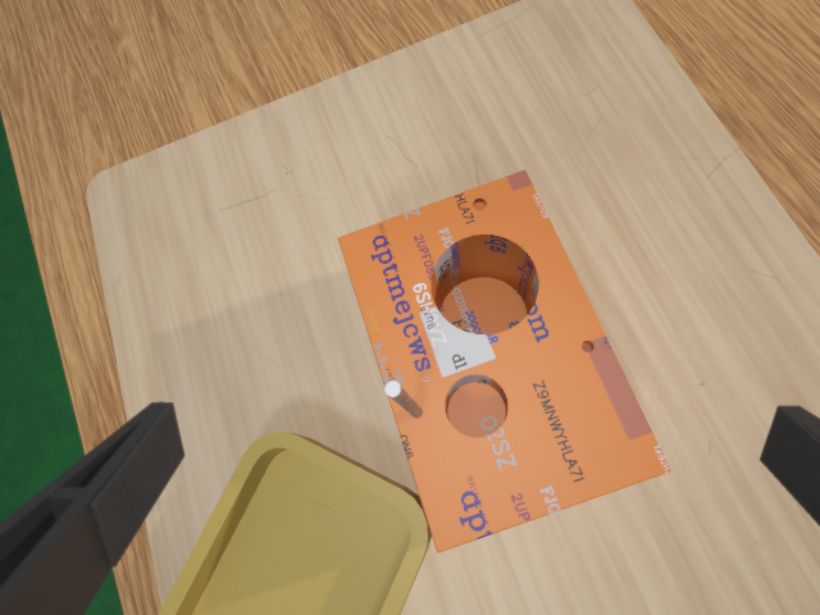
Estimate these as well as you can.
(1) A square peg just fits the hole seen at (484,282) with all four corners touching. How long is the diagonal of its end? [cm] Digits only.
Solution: 4
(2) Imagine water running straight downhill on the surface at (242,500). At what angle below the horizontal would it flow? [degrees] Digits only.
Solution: 88
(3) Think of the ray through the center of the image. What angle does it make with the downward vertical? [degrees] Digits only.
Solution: 19
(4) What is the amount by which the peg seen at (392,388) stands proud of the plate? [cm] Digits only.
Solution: 6
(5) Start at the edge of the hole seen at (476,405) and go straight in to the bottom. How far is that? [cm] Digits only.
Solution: 2
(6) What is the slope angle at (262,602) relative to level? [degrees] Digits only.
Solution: 0
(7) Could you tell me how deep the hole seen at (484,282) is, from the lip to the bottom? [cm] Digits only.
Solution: 5
